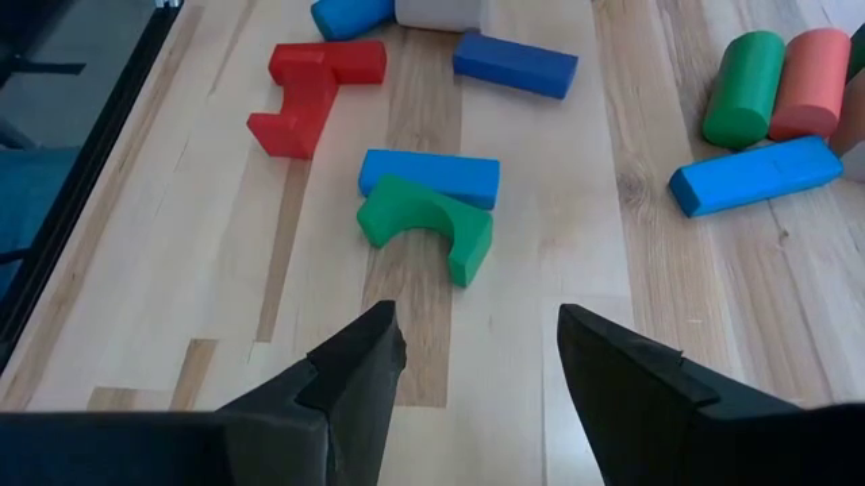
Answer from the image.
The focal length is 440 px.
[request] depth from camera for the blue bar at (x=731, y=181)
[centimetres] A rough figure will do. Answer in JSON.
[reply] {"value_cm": 22}
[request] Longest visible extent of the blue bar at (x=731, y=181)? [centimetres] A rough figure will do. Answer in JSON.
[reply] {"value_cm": 8}
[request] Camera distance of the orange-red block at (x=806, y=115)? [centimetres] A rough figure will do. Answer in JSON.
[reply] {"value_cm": 22}
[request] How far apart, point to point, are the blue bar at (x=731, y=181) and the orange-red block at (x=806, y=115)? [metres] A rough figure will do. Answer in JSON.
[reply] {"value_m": 0.05}
